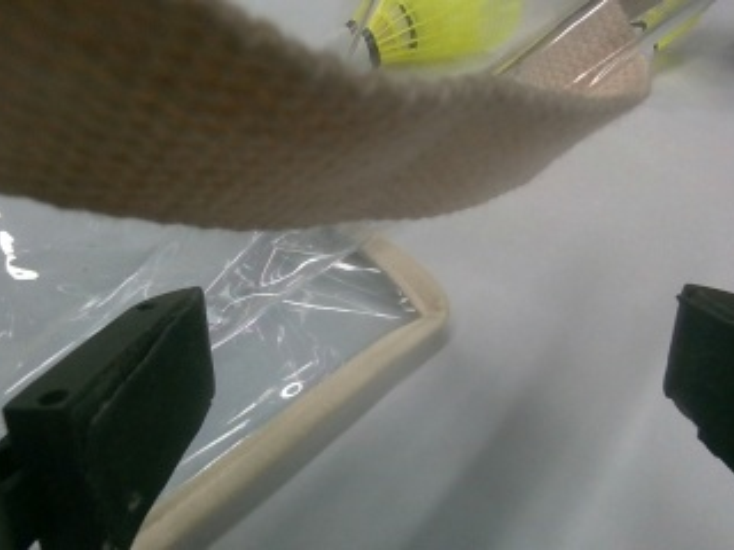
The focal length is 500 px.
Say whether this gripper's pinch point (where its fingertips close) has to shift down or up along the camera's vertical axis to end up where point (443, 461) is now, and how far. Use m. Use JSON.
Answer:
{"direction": "down", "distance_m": 0.045}

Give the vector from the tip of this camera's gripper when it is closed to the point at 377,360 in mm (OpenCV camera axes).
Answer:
(-12, 18, 32)

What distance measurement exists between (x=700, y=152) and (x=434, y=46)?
0.154 metres

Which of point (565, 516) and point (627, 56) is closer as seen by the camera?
point (627, 56)

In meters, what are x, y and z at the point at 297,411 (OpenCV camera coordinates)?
(-0.018, 0.036, 0.131)

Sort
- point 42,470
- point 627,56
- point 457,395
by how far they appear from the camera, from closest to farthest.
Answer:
point 42,470
point 627,56
point 457,395

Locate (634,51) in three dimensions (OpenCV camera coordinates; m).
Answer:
(0.055, -0.046, 0.099)

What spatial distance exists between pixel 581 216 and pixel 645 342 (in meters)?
0.064

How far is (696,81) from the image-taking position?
313 mm

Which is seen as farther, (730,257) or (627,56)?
(730,257)

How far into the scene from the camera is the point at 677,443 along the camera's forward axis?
0.146 m

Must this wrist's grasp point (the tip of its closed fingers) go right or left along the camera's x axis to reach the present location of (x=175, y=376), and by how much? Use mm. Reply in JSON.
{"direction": "left", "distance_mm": 45}

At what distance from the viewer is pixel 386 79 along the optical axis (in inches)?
1.24

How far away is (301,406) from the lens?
0.132 m

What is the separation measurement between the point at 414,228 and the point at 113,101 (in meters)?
0.169

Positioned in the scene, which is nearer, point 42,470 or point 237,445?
point 42,470

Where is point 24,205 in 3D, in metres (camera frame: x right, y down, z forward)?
(-0.122, -0.025, 0.181)

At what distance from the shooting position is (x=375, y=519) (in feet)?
0.409

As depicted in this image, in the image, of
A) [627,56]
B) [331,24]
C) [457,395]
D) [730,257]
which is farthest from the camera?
[331,24]

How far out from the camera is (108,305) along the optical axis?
15.6 cm

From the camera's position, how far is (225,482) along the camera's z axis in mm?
118

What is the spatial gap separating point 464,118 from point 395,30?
0.784 ft

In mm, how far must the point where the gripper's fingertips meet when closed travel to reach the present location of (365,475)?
53

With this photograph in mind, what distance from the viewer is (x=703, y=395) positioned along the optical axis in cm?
8.0

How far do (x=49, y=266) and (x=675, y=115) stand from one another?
319 mm

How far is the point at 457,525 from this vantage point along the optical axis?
12.5 cm
